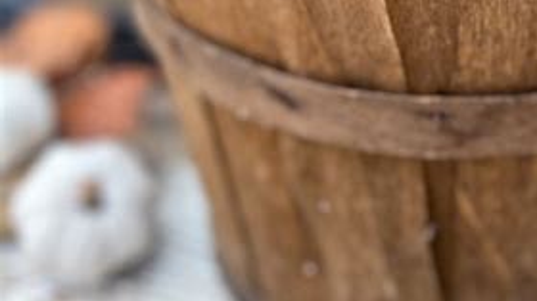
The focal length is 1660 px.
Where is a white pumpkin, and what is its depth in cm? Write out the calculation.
Position in the image: (83, 213)
Edges: (48, 280), (121, 144)
Span in pixels = sqrt((121 - 48)^2 + (280 - 144)^2) = 154 px
True span: about 6.4 cm
Depth = focal length * true span / span in pixels = 1660 * 6.4 / 154 = 69.0 cm
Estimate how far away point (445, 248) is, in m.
0.60
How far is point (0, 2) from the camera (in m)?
0.94
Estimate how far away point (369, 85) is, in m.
0.57
